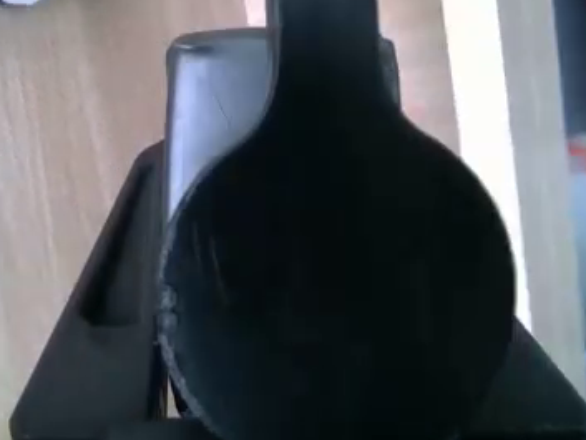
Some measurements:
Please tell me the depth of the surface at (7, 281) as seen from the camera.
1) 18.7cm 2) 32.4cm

2

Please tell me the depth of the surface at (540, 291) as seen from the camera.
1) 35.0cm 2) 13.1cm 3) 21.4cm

1

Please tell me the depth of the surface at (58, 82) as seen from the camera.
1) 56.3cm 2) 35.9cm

2

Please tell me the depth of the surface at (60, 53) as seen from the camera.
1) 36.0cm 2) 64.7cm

1

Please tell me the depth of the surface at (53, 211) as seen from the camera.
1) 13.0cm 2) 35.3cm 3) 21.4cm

2

